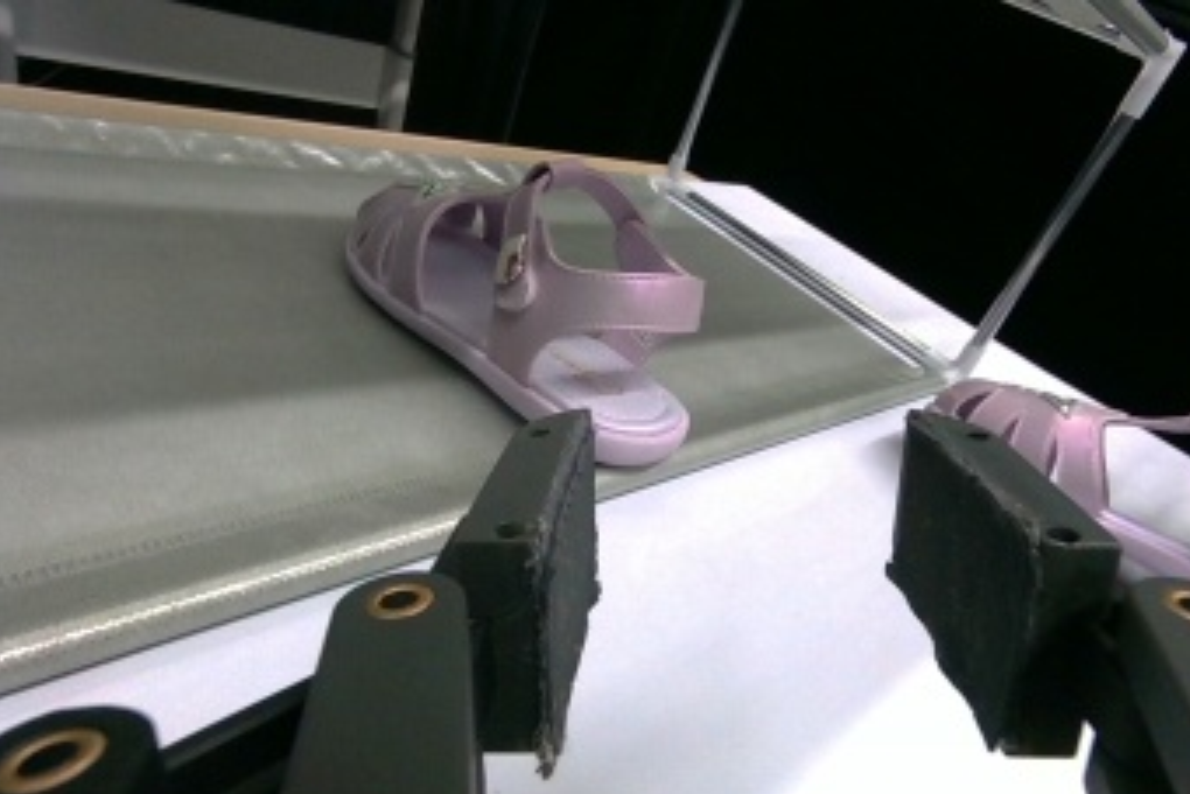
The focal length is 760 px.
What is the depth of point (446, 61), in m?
1.865
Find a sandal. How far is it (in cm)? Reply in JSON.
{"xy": [544, 323], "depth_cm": 23.2}
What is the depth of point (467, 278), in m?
0.293
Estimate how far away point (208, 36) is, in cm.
156.0
